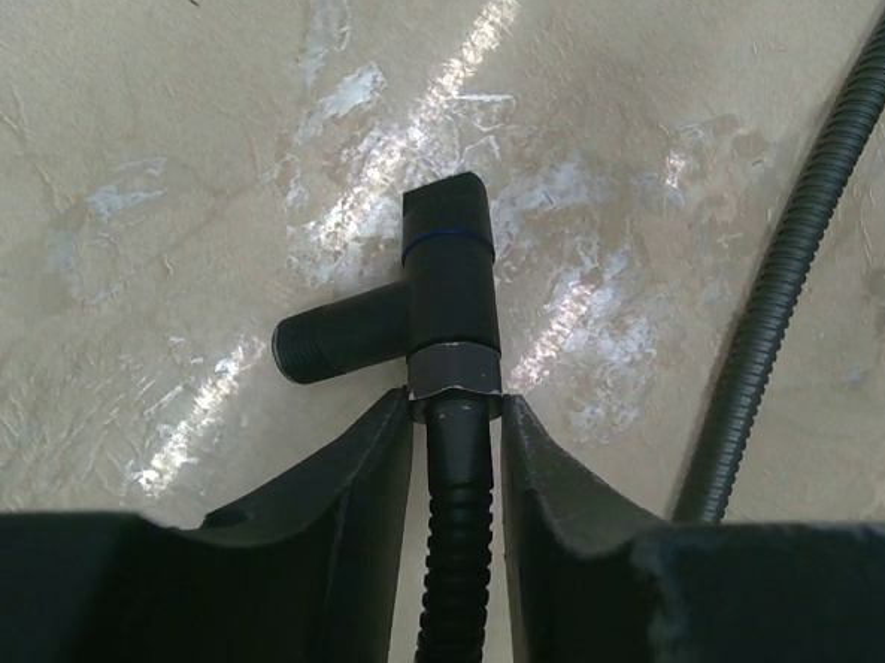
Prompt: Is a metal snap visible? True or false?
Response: false

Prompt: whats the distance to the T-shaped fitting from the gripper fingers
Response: about 28 mm

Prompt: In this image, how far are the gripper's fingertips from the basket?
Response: The camera can't see the basket from here.

